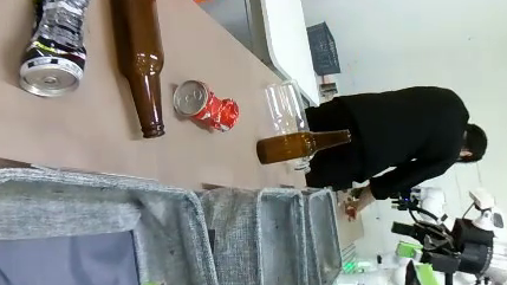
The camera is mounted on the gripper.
Query: The red can at (207,105): how wide? Give it in cm. Digits only.
Result: 5.5
Query: distance from camera to the dark can at (57,26)? Give it in cm. Digits only.
Result: 31.6
Query: Which of the brown bottle or the red can at (207,105) is the shorter distance from the camera?
Result: brown bottle
